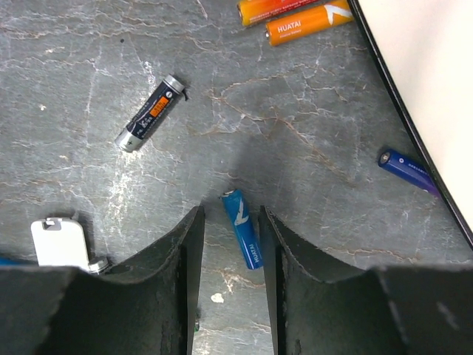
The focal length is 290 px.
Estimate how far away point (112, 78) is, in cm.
14.0
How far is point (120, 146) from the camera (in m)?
0.138
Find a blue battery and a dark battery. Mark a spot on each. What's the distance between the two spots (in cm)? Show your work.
Blue battery: pixel (233, 201), depth ≈ 14.4 cm
Dark battery: pixel (170, 89), depth ≈ 13.2 cm
Difference across the image ≈ 6.0 cm
Depth difference = 14.4 − 13.2 = 1.2 cm
Straight-line distance = √(difference across the image² + depth difference²) = √(6.0² + 1.2²) = 6.1 cm
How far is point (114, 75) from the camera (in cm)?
14.0
